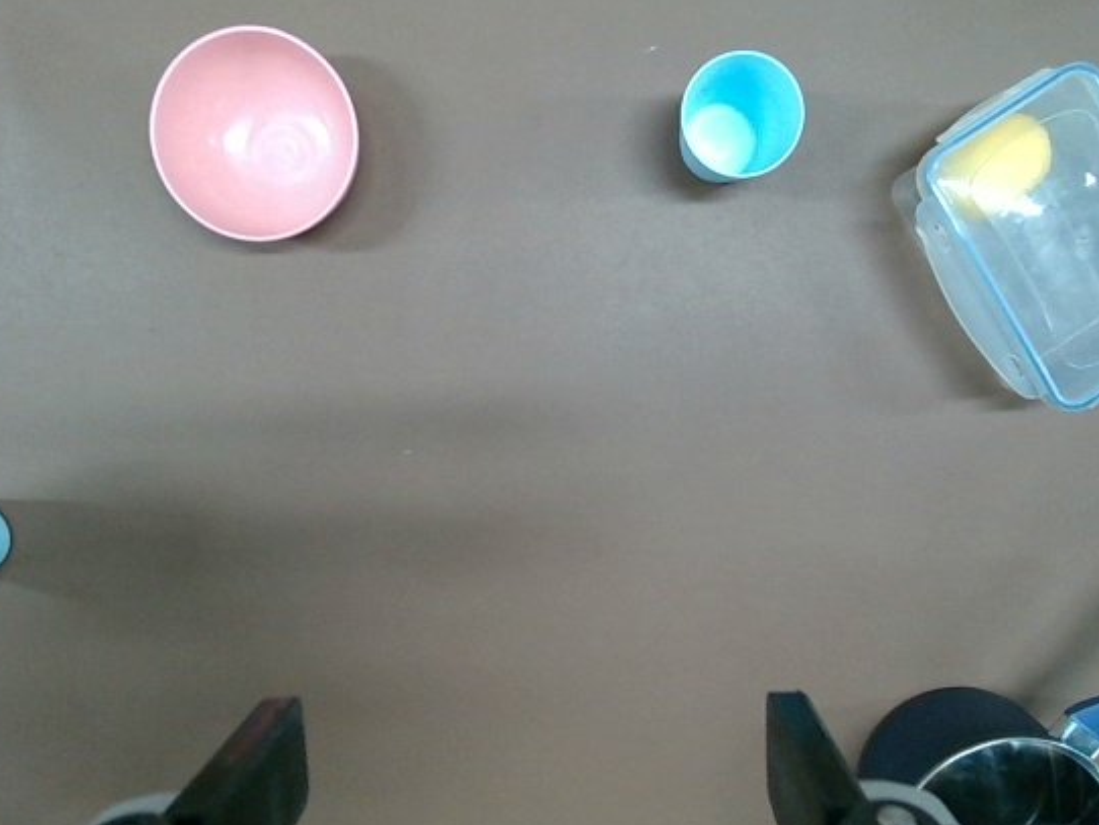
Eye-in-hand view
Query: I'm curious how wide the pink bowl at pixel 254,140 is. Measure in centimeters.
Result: 13.3cm
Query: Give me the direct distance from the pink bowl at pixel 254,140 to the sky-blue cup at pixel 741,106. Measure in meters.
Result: 0.339m
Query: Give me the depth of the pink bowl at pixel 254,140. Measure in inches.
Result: 21.3in
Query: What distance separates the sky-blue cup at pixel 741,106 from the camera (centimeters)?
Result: 54.3cm
